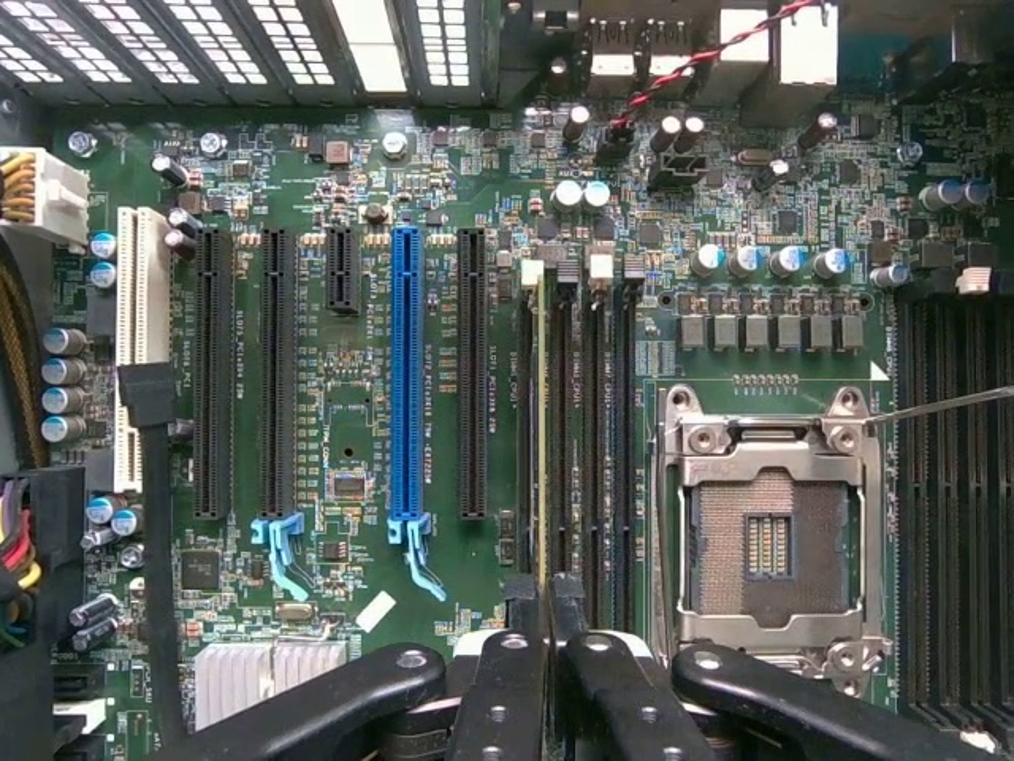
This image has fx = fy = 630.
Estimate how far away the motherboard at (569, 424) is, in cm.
20.1
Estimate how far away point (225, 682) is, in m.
0.188
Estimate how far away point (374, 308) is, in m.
0.202
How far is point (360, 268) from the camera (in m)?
0.202
